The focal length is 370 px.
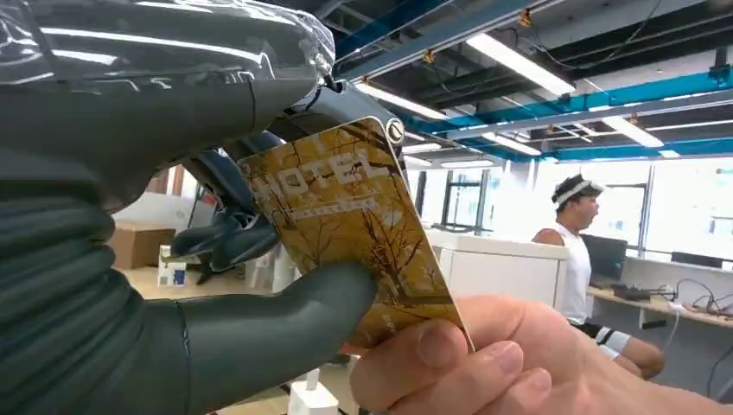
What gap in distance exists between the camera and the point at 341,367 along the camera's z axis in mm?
611

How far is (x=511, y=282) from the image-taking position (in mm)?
372
